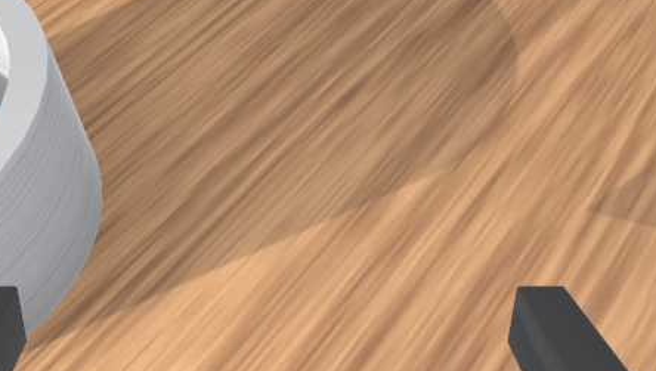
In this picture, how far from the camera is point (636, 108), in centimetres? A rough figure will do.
In this image, the depth of point (636, 108) is roughly 20 centimetres.

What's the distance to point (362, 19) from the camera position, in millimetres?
From where the picture was taken, point (362, 19) is about 214 millimetres away.

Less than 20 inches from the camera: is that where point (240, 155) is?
yes

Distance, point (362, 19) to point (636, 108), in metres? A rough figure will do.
Going straight from point (362, 19) to point (636, 108) covers 0.08 metres.

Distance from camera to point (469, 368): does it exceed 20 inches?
no

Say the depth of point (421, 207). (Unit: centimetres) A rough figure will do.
The z-distance from the camera to point (421, 207) is 18 centimetres.

